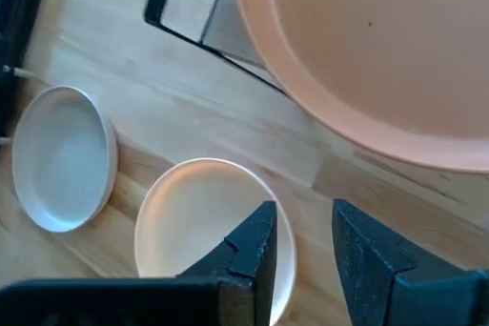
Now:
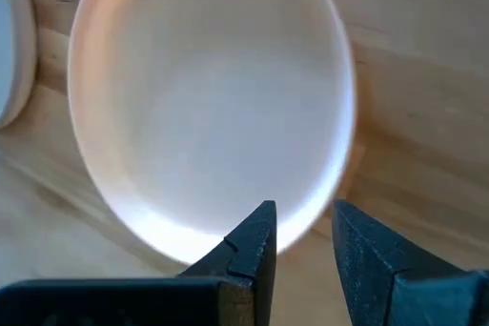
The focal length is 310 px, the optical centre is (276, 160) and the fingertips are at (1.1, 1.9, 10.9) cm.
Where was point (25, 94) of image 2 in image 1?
[100, 209]
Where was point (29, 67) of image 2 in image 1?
[109, 192]
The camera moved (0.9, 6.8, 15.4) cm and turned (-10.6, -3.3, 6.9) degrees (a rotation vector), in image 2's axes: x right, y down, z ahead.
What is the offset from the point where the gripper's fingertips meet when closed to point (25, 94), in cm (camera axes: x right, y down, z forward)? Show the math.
Same point in image 1: (100, 209)
Lens distortion: small
Without the rotation = (100, 209) rotated by (10.6, 3.3, -6.9) degrees = (129, 170)
Shift in x = 129 − 25 = 104 px
Pixels from centre = 129 − 276 = -147 px
Depth = (focal length × move right − pixels from centre × move ahead) ÷ shift = (310 × 0.9 − (-147) × 15.4) ÷ 104 = (279 − (-2263.8)) ÷ 104 = 2542.8 ÷ 104 = 24.5 cm
Right of the camera ≈ -20.2 cm
Down from the camera ≈ -5.2 cm
From the fingertips = (right, down, depth) − fingertips = (-20.2, -5.2, 24.5) − (1.1, 1.9, 10.9) = (-21.3, -7.1, 13.6) cm
Between the fingers? no
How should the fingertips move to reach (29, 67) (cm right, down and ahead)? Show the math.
Same point in image 1: (109, 192)
Lens distortion: small
Without the rotation = (109, 192) rotated by (10.6, 3.3, -6.9) degrees = (134, 153)
Shift in x = 134 − 29 = 105 px
Pixels from centre = 134 − 276 = -142 px
Depth = (focal length × move right − pixels from centre × move ahead) ÷ shift = (310 × 0.9 − (-142) × 15.4) ÷ 105 = (279 − (-2186.8)) ÷ 105 = 2465.8 ÷ 105 = 23.5 cm
Right of the camera ≈ -19.0 cm
Down from the camera ≈ -7.2 cm
From the fingertips = (right, down, depth) − fingertips = (-19.0, -7.2, 23.5) − (1.1, 1.9, 10.9) = (-20.1, -9.1, 12.6) cm
Between the fingers? no
